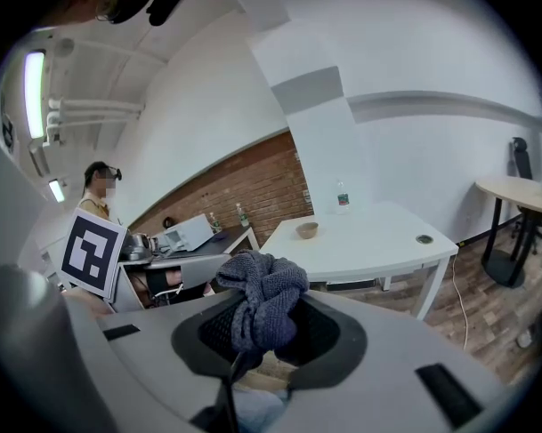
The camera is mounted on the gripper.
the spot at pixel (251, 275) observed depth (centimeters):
9.3
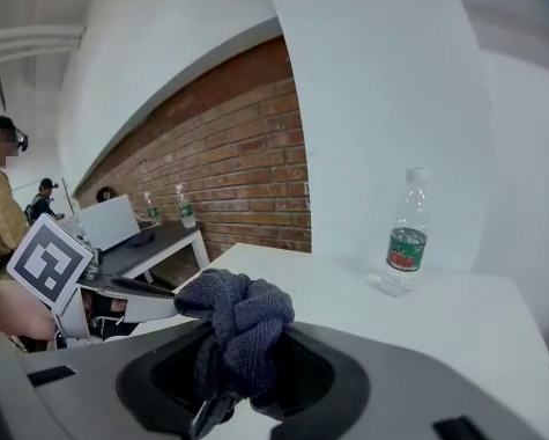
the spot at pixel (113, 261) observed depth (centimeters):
56.8
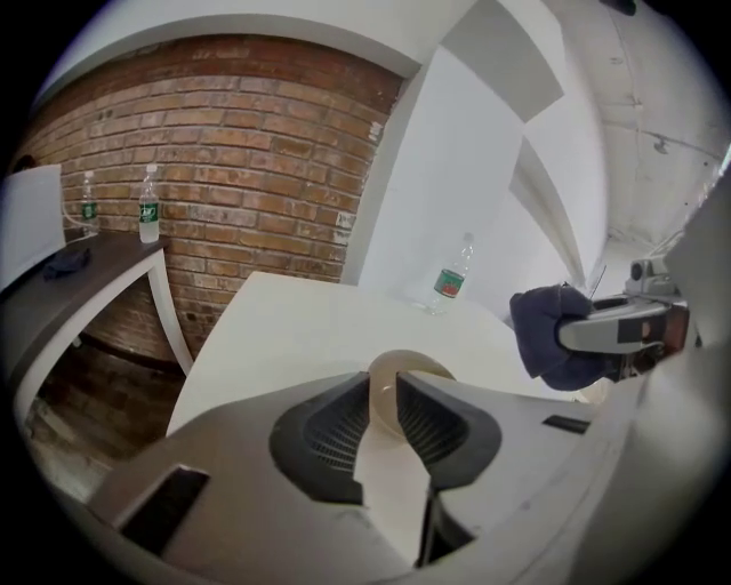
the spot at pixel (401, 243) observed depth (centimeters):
43.3
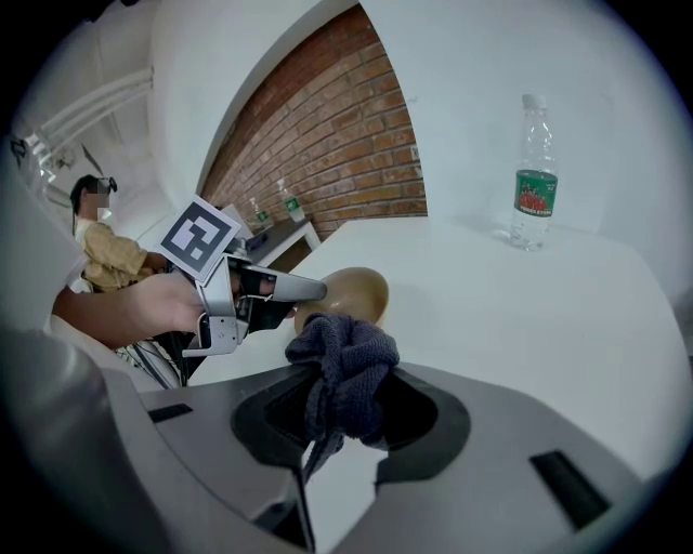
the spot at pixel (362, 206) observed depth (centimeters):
65.4
